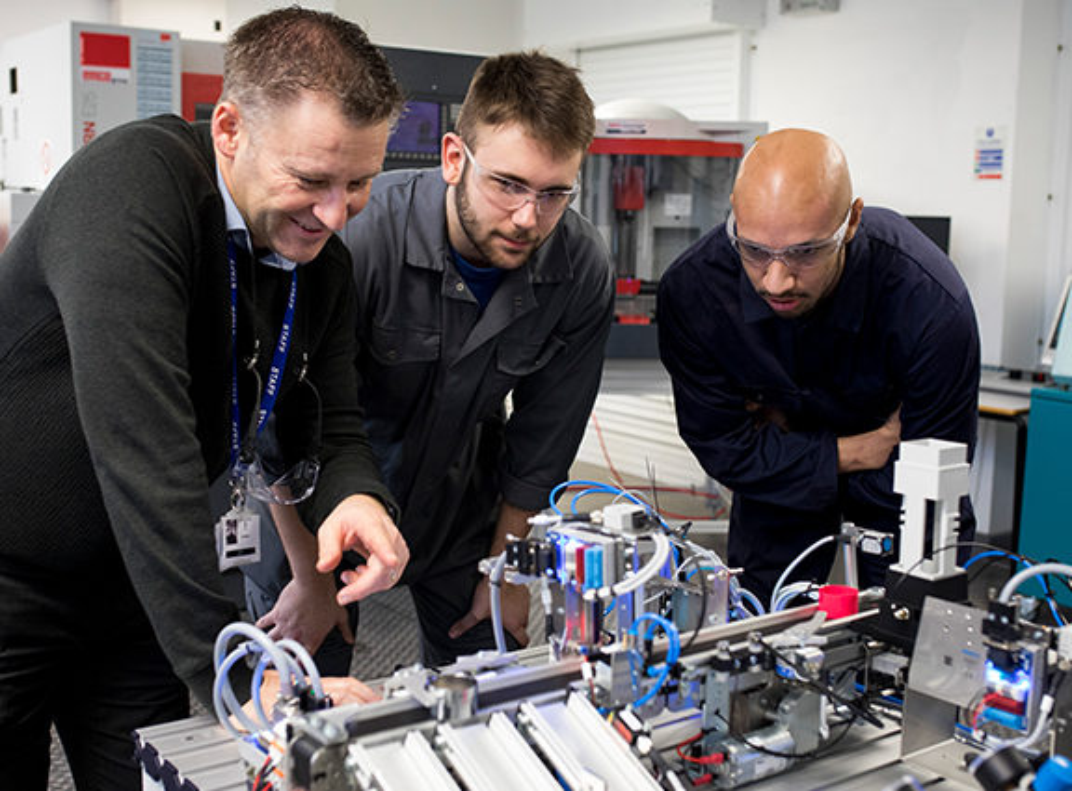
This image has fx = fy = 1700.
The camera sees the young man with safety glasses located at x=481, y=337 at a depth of 2.1 m.
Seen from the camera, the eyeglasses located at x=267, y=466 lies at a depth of 1.9 m.
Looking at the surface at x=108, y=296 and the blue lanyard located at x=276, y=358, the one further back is the blue lanyard located at x=276, y=358.
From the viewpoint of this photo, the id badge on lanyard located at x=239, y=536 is 1.7 m away.
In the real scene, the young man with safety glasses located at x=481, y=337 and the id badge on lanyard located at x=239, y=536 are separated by 0.5 m, point to point.
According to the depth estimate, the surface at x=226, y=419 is 1.7 m from the camera.
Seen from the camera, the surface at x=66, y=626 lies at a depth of 1.7 m.
